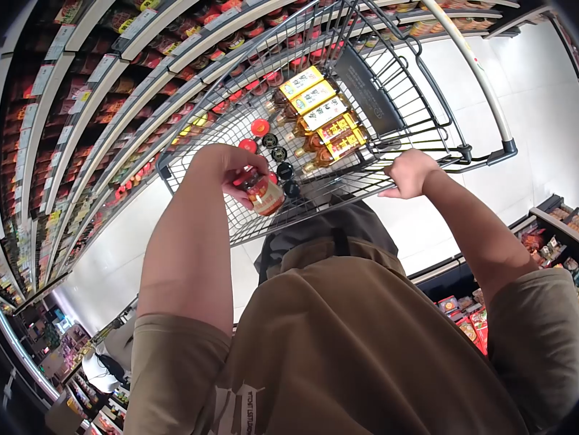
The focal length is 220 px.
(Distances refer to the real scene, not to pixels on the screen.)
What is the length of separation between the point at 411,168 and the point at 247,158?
0.315 meters

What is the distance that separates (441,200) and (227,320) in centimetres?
35.2

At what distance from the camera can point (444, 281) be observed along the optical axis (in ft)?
3.717

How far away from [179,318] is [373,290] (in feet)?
0.797

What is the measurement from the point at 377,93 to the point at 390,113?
6.4 cm

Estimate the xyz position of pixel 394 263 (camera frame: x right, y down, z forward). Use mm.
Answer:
(259, 112, 498)

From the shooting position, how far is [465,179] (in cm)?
110.9

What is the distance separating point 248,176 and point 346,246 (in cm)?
27.4

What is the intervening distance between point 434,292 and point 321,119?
124.5 cm

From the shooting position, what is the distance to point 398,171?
1.330 ft

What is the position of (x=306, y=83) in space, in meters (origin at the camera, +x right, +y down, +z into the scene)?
(0.056, -0.452, 0.652)

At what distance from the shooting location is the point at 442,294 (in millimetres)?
1104

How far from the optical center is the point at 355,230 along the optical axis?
1.825ft

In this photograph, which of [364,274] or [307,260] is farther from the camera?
[307,260]

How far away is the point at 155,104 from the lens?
2.322 ft

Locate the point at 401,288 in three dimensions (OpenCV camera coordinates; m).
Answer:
(0.154, 0.097, 0.269)

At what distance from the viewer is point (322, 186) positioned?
0.789 metres

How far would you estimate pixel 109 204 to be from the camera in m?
1.376

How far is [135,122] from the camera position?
28.79 inches
